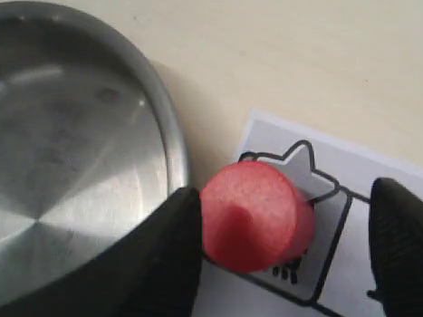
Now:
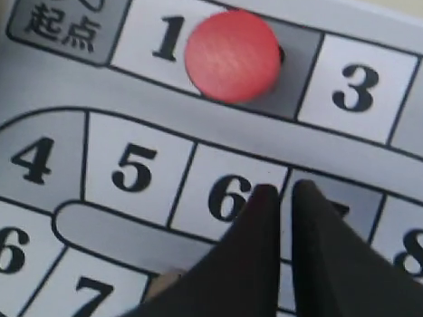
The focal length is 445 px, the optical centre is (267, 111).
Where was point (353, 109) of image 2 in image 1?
out of view
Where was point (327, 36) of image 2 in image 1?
out of view
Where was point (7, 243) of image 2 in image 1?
out of view
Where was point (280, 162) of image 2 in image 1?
out of view
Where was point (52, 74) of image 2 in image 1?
[245, 305]
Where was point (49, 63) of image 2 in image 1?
[243, 291]
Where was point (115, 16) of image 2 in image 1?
[324, 240]
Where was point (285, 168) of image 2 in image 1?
out of view
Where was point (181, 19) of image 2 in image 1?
hidden
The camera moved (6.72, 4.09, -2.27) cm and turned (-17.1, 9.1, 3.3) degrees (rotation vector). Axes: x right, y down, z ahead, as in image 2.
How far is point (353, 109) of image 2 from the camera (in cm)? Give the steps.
Match in image 1: out of view, so can't triangulate
Depth by eye: about 20.9 cm
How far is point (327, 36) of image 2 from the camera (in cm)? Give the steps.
Match in image 1: out of view, so can't triangulate
Depth by eye: about 21.0 cm
